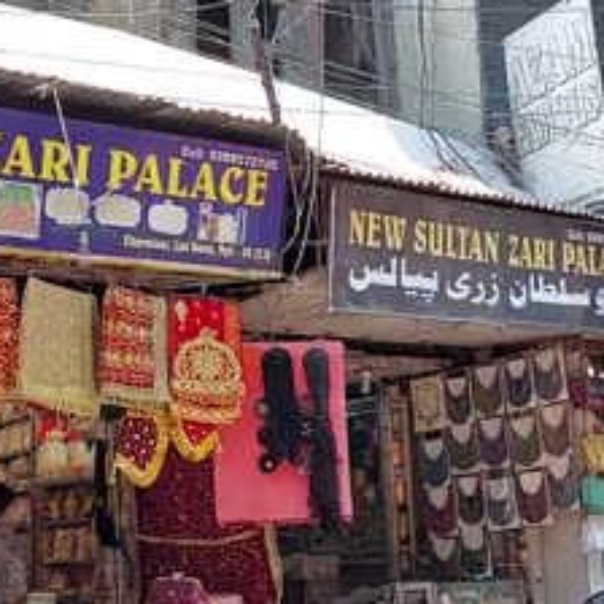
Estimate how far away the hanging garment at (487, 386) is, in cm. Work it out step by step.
Endpoints: (486, 365), (490, 416)
Physical span ≈ 35.8 cm
Apparent span = √((490 − 486)² + (416 − 365)²) = 51 px
Focal length ≈ 1250 px
Distance = focal length × physical span / apparent span = 1250 × 35.8 / 51 = 877.5 cm
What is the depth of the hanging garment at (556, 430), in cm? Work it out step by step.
Endpoints: (554, 404), (557, 456)
Physical span ≈ 34.5 cm
Apparent span = √((557 − 554)² + (456 − 404)²) = 52 px
Distance = focal length × physical span / apparent span = 1250 × 34.5 / 52 = 829.3 cm
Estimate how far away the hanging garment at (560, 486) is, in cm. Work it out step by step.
Endpoints: (559, 455), (567, 509)
Physical span ≈ 36.1 cm
Apparent span = √((567 − 559)² + (509 − 455)²) = 55 px
Distance = focal length × physical span / apparent span = 1250 × 36.1 / 55 = 820.5 cm
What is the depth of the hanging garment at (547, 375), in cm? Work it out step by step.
Endpoints: (546, 348), (551, 403)
Physical span ≈ 37.5 cm
Apparent span = √((551 − 546)² + (403 − 348)²) = 55 px
Distance = focal length × physical span / apparent span = 1250 × 37.5 / 55 = 852.3 cm
